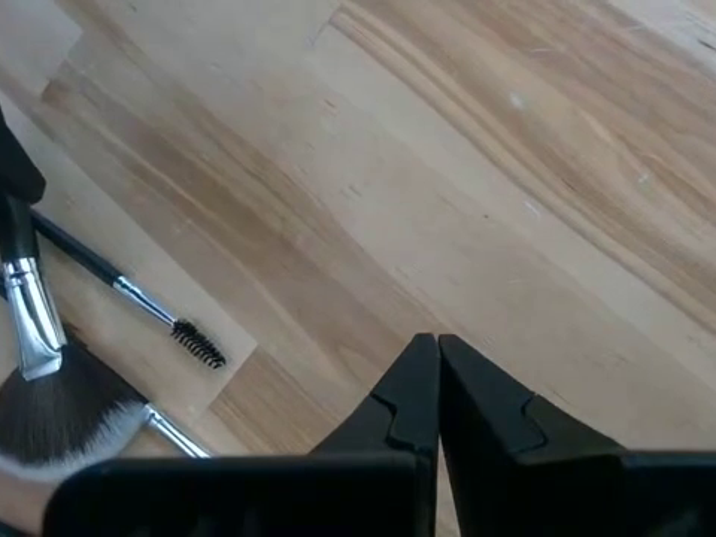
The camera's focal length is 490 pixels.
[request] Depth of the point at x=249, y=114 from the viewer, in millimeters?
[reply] 184 mm
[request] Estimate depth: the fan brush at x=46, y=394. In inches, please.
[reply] 7.4 in
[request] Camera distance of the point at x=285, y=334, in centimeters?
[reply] 17.6 cm
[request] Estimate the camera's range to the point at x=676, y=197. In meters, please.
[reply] 0.141 m
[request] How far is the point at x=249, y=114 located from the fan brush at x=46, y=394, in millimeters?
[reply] 128 mm
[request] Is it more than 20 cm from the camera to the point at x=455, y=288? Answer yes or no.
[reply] no
